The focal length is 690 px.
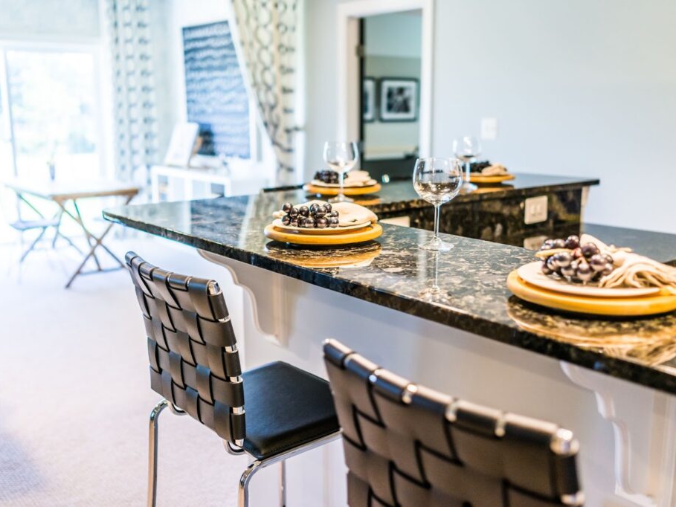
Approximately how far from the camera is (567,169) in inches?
149

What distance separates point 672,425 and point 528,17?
3.20 m

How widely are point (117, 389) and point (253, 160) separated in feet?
10.4

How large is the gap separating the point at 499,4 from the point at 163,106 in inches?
175

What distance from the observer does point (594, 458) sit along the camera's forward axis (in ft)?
4.14

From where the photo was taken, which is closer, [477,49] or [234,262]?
[234,262]

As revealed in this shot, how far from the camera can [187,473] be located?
2754 mm

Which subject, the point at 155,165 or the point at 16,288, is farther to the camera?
the point at 155,165

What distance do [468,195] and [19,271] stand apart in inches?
174

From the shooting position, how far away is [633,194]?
3.53 meters

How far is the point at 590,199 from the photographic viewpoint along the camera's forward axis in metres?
3.71

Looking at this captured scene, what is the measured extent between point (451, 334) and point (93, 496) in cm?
173

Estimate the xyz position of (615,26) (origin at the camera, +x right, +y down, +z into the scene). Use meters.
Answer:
(1.39, -1.14, 3.47)

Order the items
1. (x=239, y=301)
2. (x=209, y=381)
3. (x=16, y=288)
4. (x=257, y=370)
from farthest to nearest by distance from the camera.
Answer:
1. (x=16, y=288)
2. (x=239, y=301)
3. (x=257, y=370)
4. (x=209, y=381)

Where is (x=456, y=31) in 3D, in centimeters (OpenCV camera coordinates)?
(73, -136, 426)

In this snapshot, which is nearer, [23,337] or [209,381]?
[209,381]

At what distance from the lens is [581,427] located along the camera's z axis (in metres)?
1.28

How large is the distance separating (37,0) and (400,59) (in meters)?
3.49

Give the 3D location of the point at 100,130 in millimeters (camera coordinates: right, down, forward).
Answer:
(-2508, -1297, 7331)

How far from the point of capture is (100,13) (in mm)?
6971

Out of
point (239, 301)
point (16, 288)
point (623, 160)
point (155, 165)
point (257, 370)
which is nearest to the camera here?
point (257, 370)

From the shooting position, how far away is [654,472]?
1153mm

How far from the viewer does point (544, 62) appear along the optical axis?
3.81 metres
